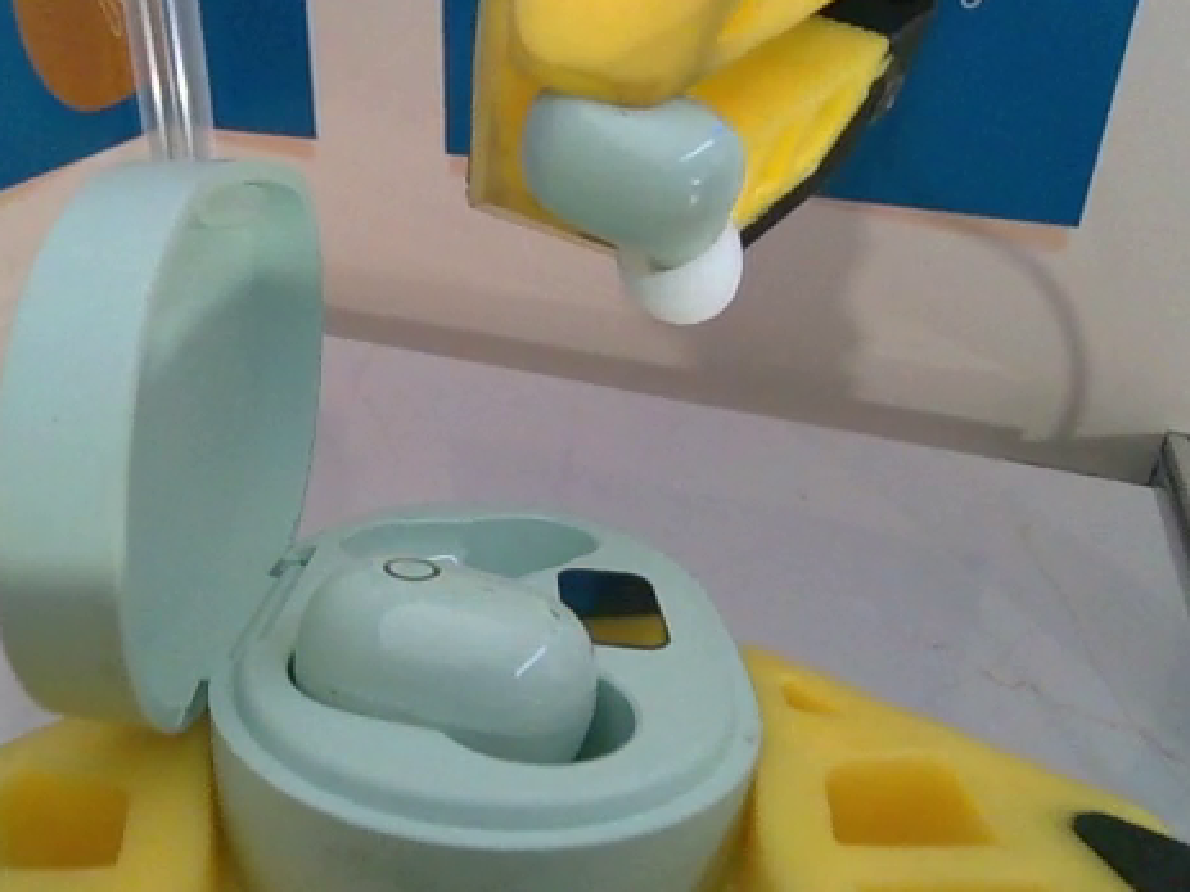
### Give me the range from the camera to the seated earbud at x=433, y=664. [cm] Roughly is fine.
around 7 centimeters

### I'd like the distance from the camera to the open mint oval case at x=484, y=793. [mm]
around 57 millimeters

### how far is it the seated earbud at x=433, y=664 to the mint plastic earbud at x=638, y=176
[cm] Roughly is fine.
around 5 centimeters

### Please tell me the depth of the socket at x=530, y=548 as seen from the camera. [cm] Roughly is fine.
around 10 centimeters

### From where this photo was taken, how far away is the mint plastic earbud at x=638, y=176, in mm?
around 88 millimeters

